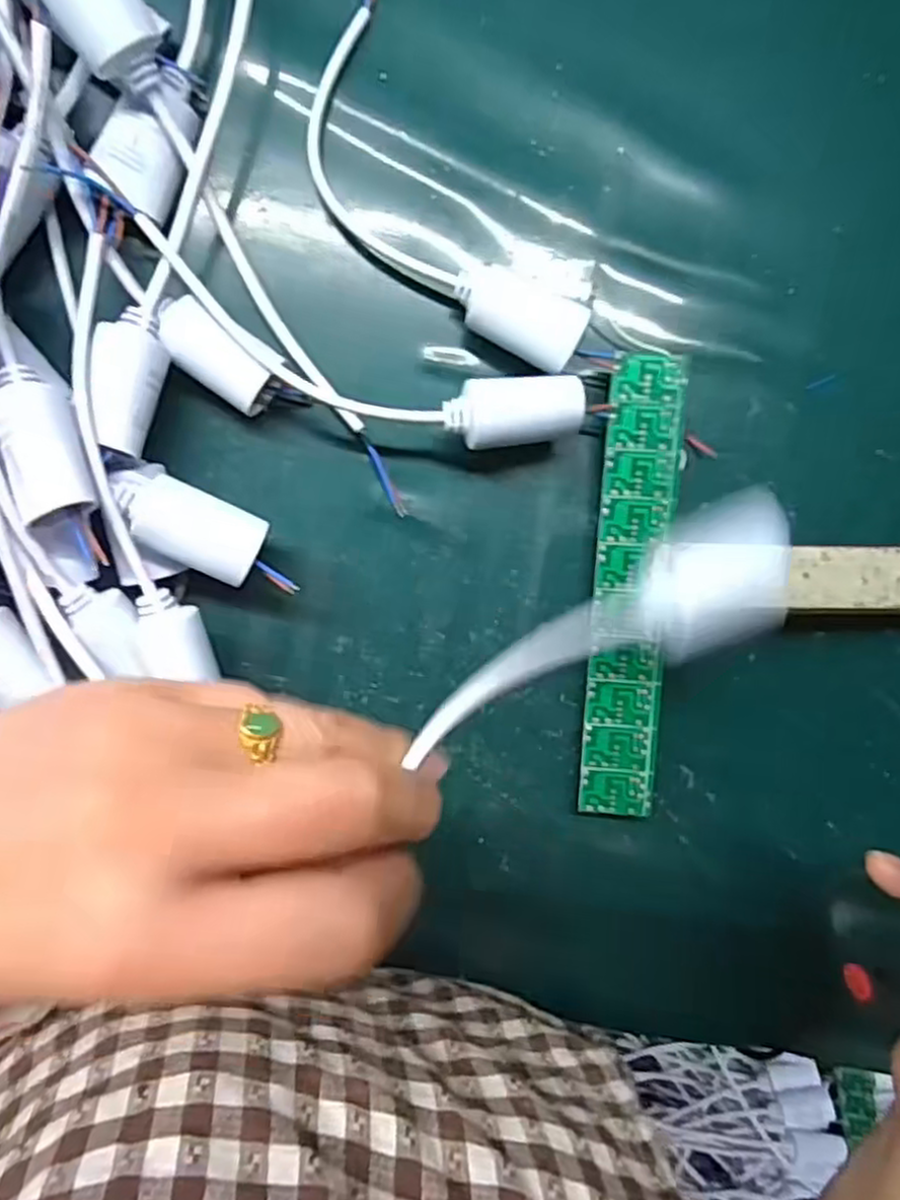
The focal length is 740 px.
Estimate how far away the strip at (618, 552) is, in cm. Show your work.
Opposite edges: (653, 353), (615, 817)
True span ≈ 19.3 cm
Span in the image = √((653 - 615)² + (817 - 353)²) = 466 px
Distance = focal length · true span / span in the image = 740 · 19.3 / 466 = 30.6 cm
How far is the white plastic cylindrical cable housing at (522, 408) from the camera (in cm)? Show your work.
Opposite edges: (443, 418), (585, 401)
True span ≈ 5.6 cm
Span in the image = √((585 - 443)² + (418 - 401)²) = 143 px
Distance = focal length · true span / span in the image = 740 · 5.6 / 143 = 29.0 cm
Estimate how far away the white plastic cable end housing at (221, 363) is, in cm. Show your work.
Opposite edges: (158, 317), (272, 393)
True span ≈ 5.3 cm
Span in the image = √((272 - 158)² + (393 - 317)²) = 137 px
Distance = focal length · true span / span in the image = 740 · 5.3 / 137 = 28.6 cm
